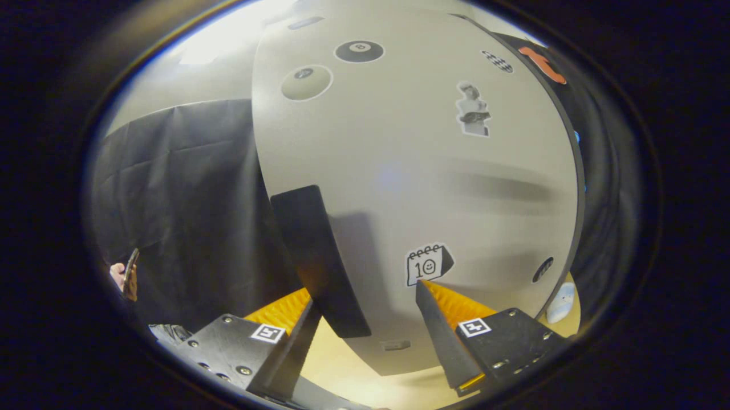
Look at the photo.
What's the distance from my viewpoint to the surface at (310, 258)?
About 0.110 m.
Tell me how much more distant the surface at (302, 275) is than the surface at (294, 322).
About 0.027 m.
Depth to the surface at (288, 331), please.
About 0.075 m.
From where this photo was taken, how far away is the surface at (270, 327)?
About 0.070 m.
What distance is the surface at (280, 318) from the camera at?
About 0.087 m.
